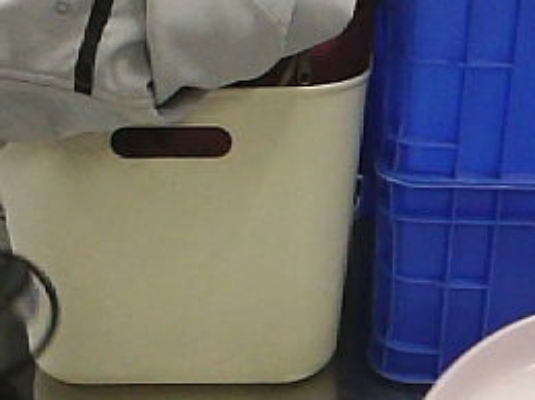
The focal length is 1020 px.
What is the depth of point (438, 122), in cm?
65.1
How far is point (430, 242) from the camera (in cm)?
68.9
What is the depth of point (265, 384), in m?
0.728
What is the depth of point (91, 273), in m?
0.682
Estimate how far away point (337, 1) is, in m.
0.561
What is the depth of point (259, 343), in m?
0.711
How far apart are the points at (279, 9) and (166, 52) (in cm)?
6.7
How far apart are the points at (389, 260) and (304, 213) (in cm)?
8.3
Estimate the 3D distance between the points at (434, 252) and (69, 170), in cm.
25.0
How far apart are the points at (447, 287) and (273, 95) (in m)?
0.185
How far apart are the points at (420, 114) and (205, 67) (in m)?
0.168
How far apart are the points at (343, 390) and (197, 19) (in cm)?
32.6
